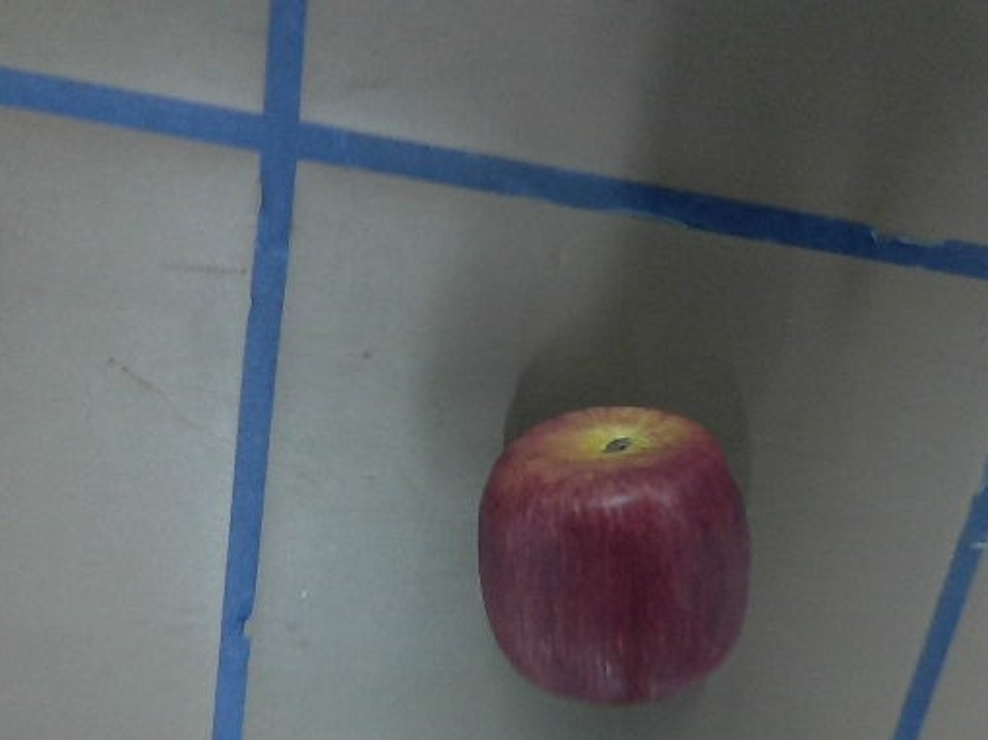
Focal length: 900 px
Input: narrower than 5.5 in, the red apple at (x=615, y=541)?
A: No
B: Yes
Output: B
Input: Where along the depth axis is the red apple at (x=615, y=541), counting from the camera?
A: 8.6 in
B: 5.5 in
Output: A
